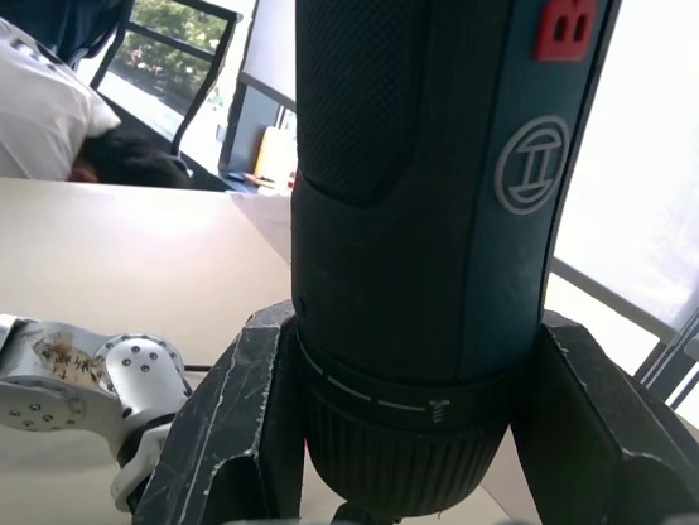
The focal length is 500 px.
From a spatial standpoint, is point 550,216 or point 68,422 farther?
point 68,422

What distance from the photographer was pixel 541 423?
0.07 metres

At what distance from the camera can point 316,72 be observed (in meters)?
0.06

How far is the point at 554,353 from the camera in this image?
0.233 feet

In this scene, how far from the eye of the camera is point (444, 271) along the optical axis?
0.197 ft

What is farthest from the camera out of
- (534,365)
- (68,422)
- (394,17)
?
(68,422)

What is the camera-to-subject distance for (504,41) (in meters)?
0.05

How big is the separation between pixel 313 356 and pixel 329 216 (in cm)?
2.3

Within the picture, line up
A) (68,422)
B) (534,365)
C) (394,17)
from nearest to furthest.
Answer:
(394,17)
(534,365)
(68,422)

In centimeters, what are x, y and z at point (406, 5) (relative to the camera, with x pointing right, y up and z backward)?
(0.6, 2.7, -5.2)

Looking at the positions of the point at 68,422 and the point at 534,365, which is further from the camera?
the point at 68,422

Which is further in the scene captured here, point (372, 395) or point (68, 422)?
point (68, 422)

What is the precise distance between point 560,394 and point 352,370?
2.9 centimetres

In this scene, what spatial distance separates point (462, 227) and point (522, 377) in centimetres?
3.2

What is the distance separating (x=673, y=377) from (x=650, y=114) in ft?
1.57

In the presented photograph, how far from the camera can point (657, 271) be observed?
2.888 ft

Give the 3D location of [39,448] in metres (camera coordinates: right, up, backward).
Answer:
(-0.206, -0.124, -0.335)

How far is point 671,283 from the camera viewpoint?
0.86 metres

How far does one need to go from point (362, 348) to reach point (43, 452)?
0.35 metres

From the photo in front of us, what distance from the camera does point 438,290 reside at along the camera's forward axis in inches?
2.40

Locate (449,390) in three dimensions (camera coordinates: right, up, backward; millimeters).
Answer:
(14, -18, -68)

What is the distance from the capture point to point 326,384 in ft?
0.24

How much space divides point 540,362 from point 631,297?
97.7 cm
